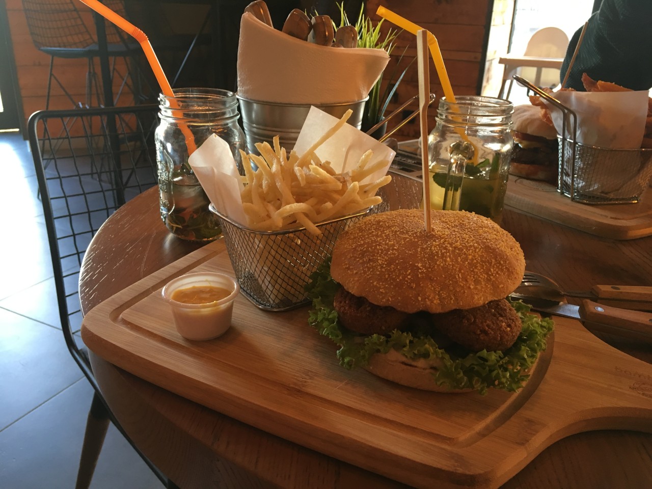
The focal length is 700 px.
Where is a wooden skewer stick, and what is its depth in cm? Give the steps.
Pixel: (424, 113)
Edge pixels: (423, 28), (428, 232)
Apparent size = √((428 - 423)² + (232 - 28)²) = 204 px
True size ≈ 11.5 cm
Distance = focal length × true size / apparent size = 700 × 11.5 / 204 = 39.5 cm
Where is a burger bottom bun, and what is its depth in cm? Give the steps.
Pixel: (414, 372)
Edge pixels: (364, 368), (531, 374)
Apparent size = √((531 - 364)² + (374 - 368)²) = 167 px
True size ≈ 9.5 cm
Distance = focal length × true size / apparent size = 700 × 9.5 / 167 = 39.8 cm
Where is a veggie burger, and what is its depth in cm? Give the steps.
Pixel: (429, 303)
Edge pixels: (318, 270), (544, 336)
Apparent size = √((544 - 318)² + (336 - 270)²) = 235 px
True size ≈ 13.8 cm
Distance = focal length × true size / apparent size = 700 × 13.8 / 235 = 41.1 cm
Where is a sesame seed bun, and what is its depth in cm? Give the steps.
Pixel: (427, 260)
Edge pixels: (332, 259), (523, 263)
Apparent size = √((523 - 332)² + (263 - 259)²) = 191 px
True size ≈ 11.3 cm
Distance = focal length × true size / apparent size = 700 × 11.3 / 191 = 41.4 cm
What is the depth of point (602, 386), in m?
0.408
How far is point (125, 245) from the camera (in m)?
0.564
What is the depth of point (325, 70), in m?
0.596
